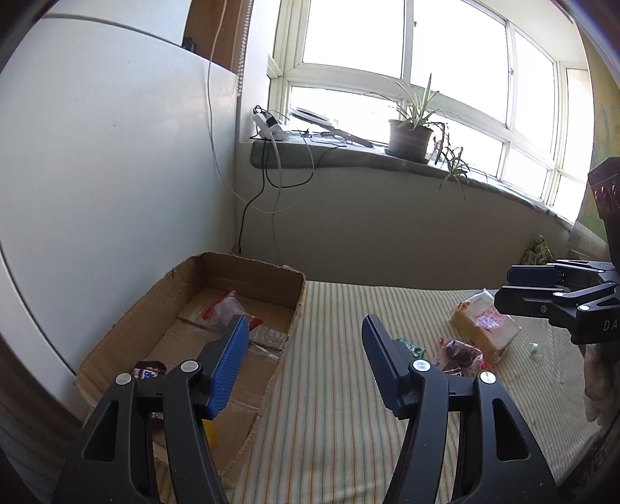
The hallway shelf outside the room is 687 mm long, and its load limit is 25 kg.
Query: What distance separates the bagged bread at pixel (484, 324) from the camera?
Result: 272mm.
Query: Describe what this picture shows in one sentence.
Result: A robot gripper points toward a striped surface with an open cardboard box on the left and some packaged items on the right, below a bright window.
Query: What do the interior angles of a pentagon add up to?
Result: The interior angles of a simple pentagon add up to 540 degrees.
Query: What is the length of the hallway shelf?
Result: 687 mm
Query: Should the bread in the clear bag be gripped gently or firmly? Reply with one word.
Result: Gently
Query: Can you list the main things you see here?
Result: I see an open box, several packaged items, a striped cloth, a potted plant, cables, windows and parts of robot grippers.
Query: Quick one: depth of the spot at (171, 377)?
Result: 66mm.
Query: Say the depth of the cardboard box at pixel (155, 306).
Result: 246mm.
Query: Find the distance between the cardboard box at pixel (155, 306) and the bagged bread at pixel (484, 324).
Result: 454mm.
